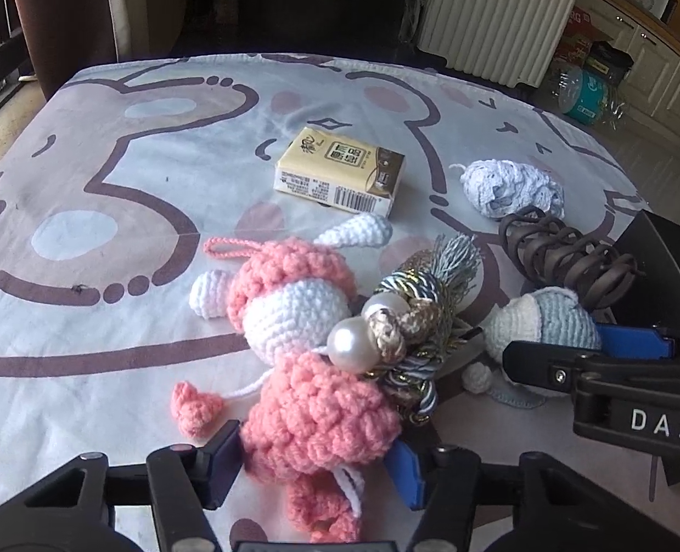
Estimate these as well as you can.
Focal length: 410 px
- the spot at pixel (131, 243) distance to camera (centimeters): 21.4
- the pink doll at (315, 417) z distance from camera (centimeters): 11.8
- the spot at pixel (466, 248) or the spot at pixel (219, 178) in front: spot at pixel (466, 248)
